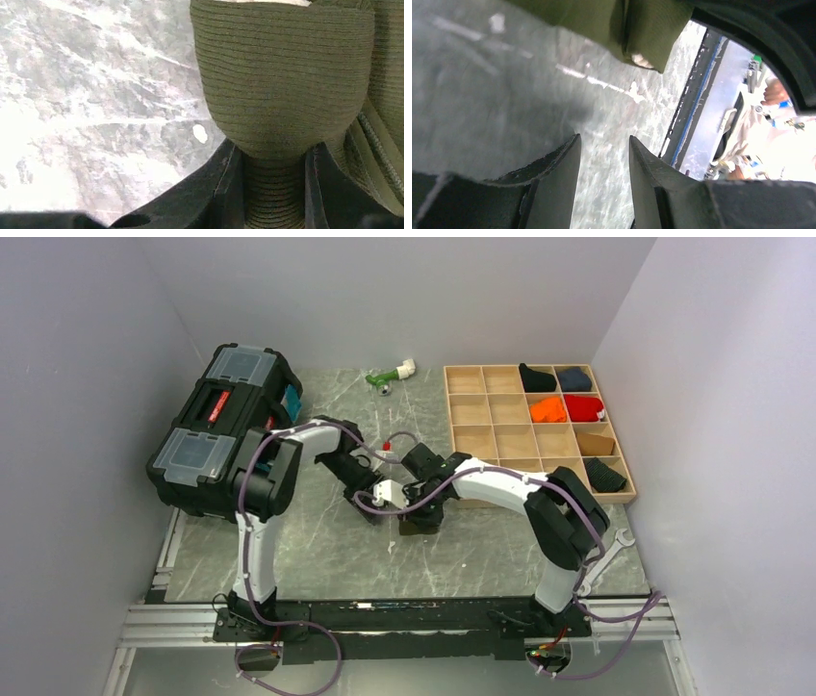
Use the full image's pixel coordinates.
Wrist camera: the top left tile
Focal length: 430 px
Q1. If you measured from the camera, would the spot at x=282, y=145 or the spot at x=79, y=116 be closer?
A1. the spot at x=282, y=145

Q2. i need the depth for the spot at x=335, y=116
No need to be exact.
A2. roughly 118 mm

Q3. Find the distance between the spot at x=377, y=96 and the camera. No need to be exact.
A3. roughly 136 mm

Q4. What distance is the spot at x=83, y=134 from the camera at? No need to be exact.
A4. roughly 187 mm

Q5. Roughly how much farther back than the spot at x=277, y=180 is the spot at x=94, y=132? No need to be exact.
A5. roughly 87 mm

